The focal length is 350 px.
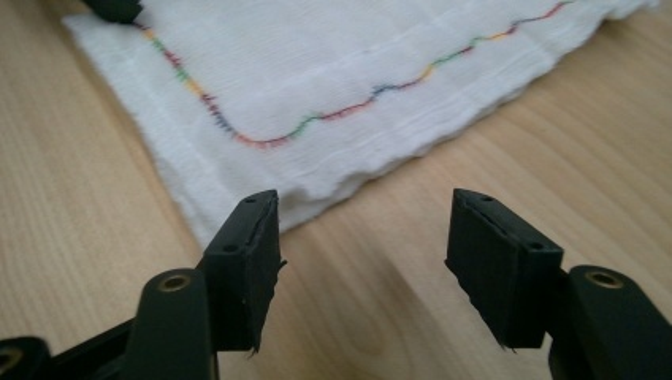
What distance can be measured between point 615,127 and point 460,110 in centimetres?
7.9

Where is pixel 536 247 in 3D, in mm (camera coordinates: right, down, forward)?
(40, 12, 68)

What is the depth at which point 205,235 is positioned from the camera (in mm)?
124

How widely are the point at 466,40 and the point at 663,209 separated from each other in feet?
0.387

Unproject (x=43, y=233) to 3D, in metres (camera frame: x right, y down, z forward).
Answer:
(-0.103, 0.015, 0.120)

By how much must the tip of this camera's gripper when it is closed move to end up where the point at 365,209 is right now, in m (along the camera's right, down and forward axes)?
(0.003, 0.001, 0.022)

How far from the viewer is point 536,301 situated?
68 millimetres

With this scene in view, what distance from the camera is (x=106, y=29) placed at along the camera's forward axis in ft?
0.544

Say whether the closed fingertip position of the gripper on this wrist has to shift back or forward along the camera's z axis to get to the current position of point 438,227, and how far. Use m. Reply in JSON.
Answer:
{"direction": "forward", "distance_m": 0.021}

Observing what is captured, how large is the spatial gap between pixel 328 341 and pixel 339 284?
0.019m

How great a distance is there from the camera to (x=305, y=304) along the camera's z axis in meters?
0.117

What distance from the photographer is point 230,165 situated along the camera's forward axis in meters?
0.138

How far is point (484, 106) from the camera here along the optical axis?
16.2 centimetres

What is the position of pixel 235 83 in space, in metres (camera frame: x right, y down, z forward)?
(-0.046, -0.049, 0.157)

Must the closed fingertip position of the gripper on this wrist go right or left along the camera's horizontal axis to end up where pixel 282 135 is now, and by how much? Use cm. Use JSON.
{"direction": "left", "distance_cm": 3.1}

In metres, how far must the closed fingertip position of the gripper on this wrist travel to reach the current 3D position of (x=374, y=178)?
0.032

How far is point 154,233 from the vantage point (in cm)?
12.3

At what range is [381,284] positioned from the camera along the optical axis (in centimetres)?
12.2

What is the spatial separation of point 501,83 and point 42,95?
21.0 centimetres

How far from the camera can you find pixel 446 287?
0.123m

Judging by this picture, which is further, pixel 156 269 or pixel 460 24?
pixel 460 24

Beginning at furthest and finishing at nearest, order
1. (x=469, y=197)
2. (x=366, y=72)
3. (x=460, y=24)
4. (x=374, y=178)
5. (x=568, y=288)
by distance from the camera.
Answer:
(x=460, y=24) → (x=366, y=72) → (x=374, y=178) → (x=469, y=197) → (x=568, y=288)

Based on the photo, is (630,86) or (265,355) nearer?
(265,355)

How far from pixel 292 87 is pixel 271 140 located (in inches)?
1.18

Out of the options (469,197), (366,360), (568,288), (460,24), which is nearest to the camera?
(568,288)

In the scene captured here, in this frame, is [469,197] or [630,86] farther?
[630,86]

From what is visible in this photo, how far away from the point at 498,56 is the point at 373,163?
0.099m
